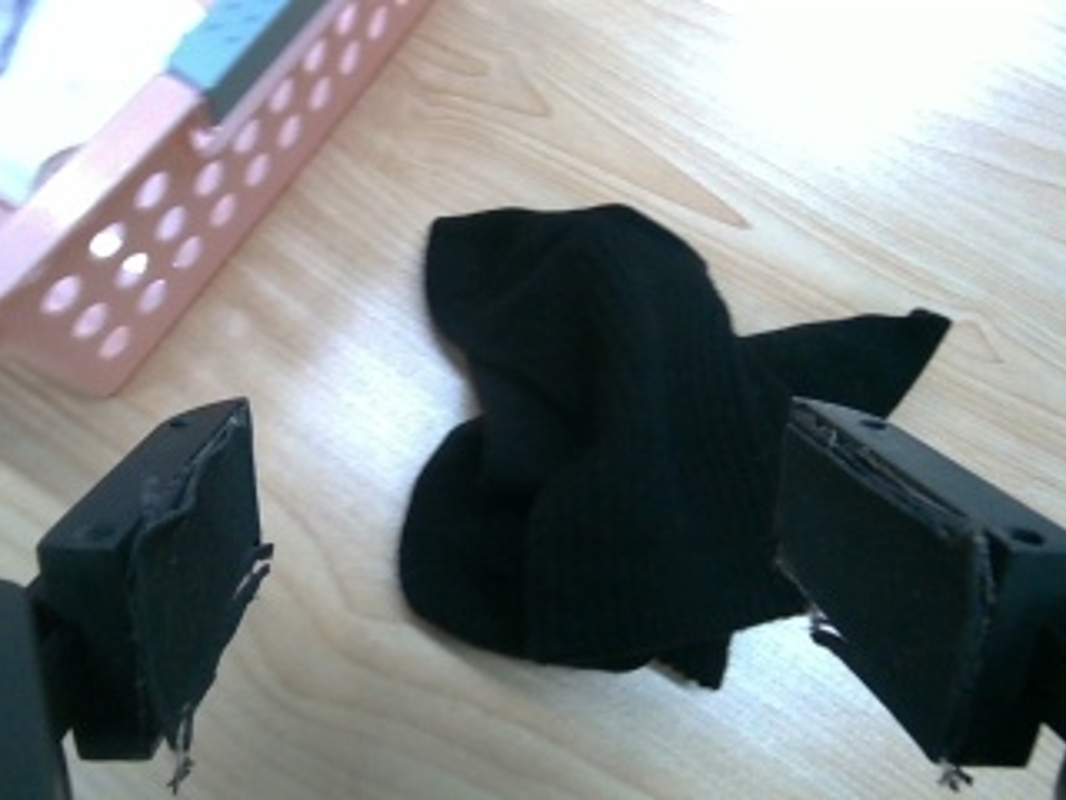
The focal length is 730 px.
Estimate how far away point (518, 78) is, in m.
0.236
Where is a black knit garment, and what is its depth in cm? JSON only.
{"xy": [587, 548], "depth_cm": 18.2}
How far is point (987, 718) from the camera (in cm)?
6.5
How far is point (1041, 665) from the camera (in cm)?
6.3
